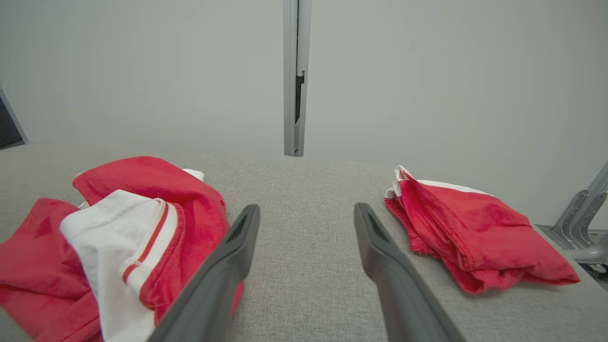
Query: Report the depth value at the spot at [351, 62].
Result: I'd estimate 0.551 metres.
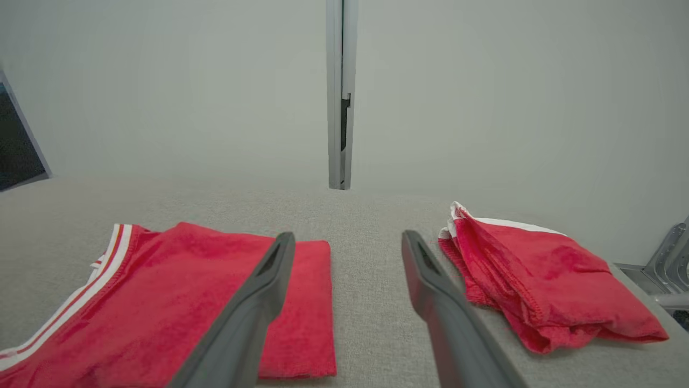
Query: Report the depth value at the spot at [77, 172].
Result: I'd estimate 0.739 metres.
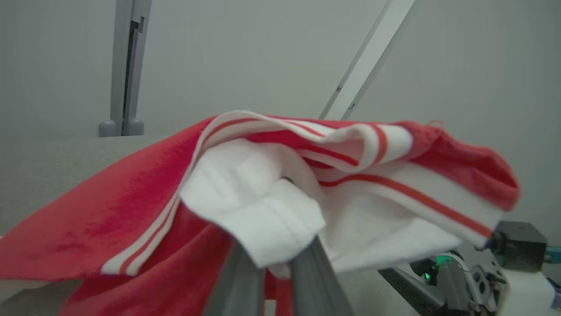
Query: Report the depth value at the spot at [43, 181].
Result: I'd estimate 0.203 metres.
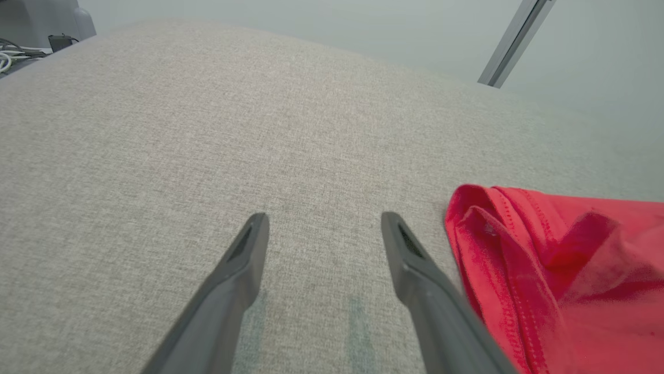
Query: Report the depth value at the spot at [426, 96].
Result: I'd estimate 0.279 metres.
